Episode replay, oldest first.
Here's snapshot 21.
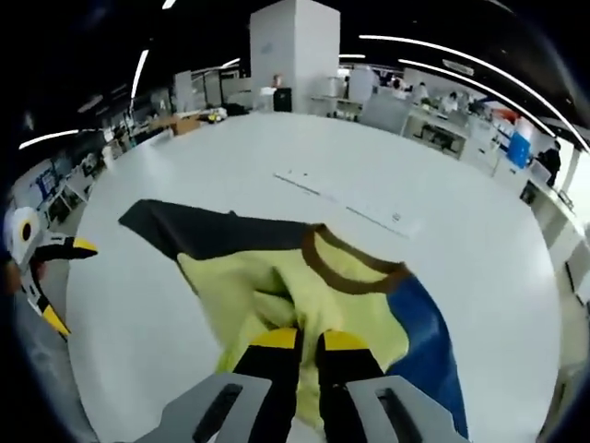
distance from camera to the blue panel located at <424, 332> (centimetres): 15
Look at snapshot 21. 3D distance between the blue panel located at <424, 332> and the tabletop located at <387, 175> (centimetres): 34
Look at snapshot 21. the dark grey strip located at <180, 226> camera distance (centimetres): 28
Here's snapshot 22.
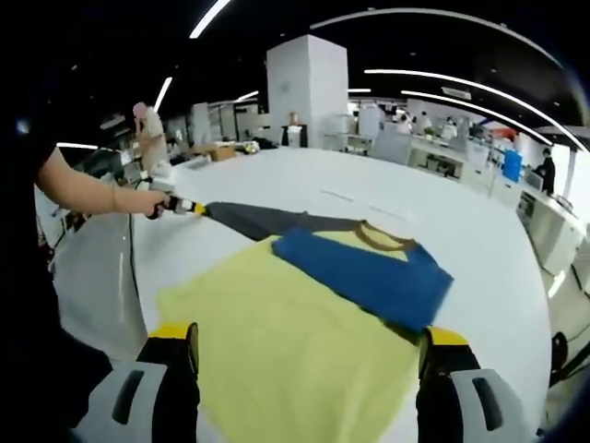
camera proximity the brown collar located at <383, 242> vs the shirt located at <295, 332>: shirt
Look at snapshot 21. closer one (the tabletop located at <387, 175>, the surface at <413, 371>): surface at <413, 371>
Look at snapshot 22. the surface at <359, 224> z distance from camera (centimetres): 42
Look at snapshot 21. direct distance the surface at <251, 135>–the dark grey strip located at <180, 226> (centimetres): 51
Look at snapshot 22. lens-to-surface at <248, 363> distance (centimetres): 19
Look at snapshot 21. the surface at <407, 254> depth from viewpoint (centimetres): 24
